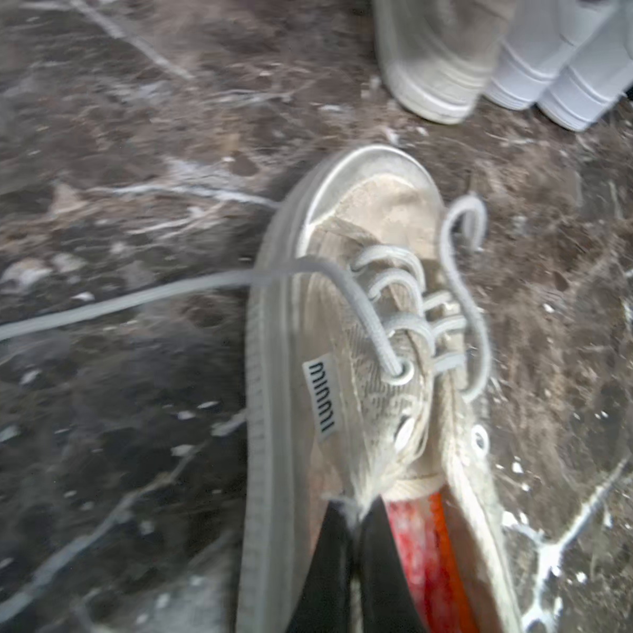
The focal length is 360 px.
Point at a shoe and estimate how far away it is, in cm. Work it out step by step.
Pixel: (438, 38)
Edges: (378, 61), (496, 61)
Size in the image = 496 - 378 = 118 px
True size ~ 8.4 cm
Distance from the camera = focal length * true size / size in the image = 360 * 8.4 / 118 = 25.6 cm
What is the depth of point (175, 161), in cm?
18.7
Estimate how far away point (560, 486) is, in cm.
22.0
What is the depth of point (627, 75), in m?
0.301
